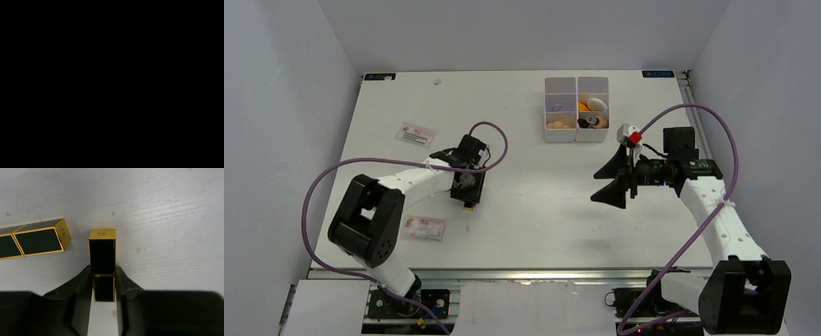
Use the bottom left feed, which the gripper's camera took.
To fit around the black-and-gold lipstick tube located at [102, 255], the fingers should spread 2.2 centimetres.
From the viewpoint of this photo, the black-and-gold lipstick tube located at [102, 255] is 12.0 centimetres away.
